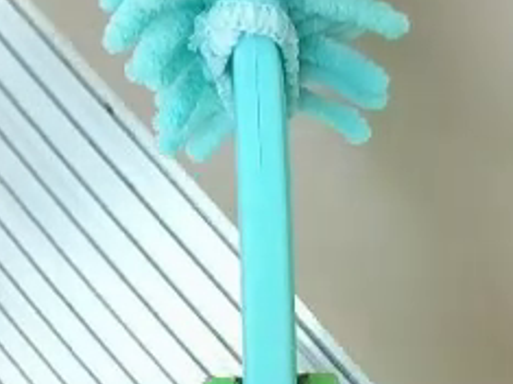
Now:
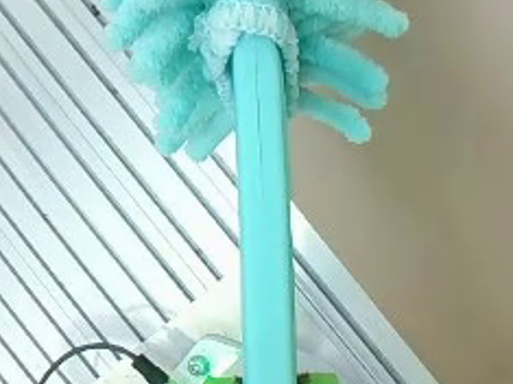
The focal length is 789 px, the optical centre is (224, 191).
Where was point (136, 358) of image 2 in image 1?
out of view
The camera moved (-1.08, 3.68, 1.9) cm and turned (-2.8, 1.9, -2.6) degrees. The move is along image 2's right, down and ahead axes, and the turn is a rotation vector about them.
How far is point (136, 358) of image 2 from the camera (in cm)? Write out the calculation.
Same point in image 1: out of view, so can't triangulate
Estimated depth ≈ 56.0 cm
